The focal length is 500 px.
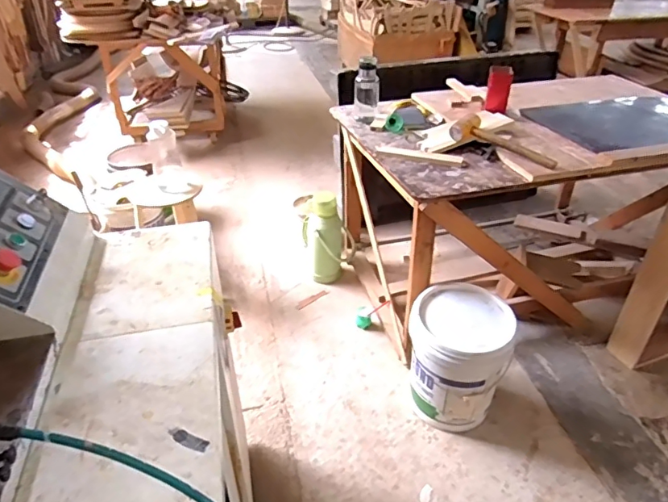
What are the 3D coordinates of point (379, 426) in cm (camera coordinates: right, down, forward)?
(14.6, 55.6, 157.1)

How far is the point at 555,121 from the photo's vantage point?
5.701 feet

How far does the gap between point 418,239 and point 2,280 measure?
1.079 metres

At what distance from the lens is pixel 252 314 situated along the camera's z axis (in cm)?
198.2

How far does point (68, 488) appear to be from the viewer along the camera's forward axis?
0.602 meters

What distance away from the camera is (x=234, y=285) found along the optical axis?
212.5 centimetres

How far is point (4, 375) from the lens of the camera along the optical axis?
71.8 centimetres

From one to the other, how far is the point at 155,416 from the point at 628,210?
2.262 m

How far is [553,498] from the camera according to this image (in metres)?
1.401

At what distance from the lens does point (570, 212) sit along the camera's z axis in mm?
2458

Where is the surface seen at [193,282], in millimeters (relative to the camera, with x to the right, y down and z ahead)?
(-264, 58, 933)

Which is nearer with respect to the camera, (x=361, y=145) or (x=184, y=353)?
(x=184, y=353)

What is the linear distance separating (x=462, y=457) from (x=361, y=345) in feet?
1.713

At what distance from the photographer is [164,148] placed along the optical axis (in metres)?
1.861

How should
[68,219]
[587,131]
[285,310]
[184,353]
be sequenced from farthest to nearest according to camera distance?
[285,310], [587,131], [68,219], [184,353]

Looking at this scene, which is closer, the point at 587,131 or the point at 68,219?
the point at 68,219

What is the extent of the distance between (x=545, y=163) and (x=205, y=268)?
3.376 feet

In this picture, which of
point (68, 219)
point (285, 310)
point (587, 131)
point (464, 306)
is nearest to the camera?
point (68, 219)

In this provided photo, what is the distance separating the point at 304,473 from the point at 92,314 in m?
0.855

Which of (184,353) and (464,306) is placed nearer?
(184,353)

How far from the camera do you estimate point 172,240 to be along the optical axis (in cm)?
104.8

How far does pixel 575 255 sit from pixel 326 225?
1.179 meters

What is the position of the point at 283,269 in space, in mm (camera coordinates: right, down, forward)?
(-227, 85, 2217)
